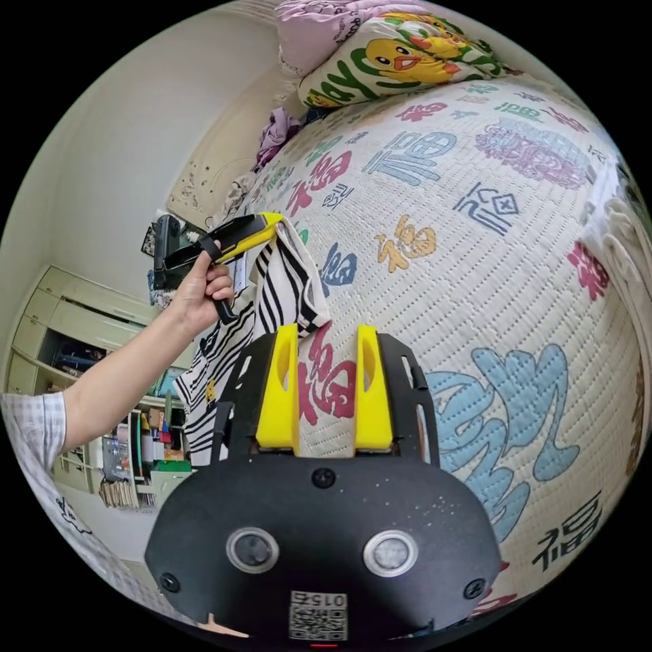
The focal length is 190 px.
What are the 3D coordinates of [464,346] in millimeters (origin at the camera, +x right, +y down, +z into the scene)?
(102, 12, 121)

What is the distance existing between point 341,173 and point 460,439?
0.43 m

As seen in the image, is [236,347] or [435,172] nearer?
[435,172]

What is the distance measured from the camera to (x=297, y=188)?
0.42 metres

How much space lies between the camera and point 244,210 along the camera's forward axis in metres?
0.86

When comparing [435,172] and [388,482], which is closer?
[388,482]

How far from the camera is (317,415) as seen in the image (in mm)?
195

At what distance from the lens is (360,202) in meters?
0.23

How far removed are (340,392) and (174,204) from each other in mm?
2147

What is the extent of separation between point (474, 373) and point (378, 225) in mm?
182

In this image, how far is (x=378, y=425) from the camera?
0.209 feet

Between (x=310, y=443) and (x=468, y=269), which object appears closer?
(x=468, y=269)

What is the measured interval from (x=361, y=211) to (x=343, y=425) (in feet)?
0.84

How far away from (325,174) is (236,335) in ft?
1.30

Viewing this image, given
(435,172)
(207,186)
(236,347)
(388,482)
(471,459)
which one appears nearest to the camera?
(388,482)

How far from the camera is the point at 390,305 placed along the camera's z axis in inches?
6.54

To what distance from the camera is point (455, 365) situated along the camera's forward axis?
122mm

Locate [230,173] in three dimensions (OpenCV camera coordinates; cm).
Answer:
(-81.2, -131.2, 116.5)

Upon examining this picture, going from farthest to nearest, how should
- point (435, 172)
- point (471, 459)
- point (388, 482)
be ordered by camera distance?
1. point (435, 172)
2. point (471, 459)
3. point (388, 482)

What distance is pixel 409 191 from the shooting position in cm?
18.0

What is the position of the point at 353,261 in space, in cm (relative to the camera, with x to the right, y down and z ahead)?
(3.1, -7.9, 21.2)

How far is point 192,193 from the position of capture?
1.19m

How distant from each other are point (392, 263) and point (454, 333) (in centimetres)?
9.0
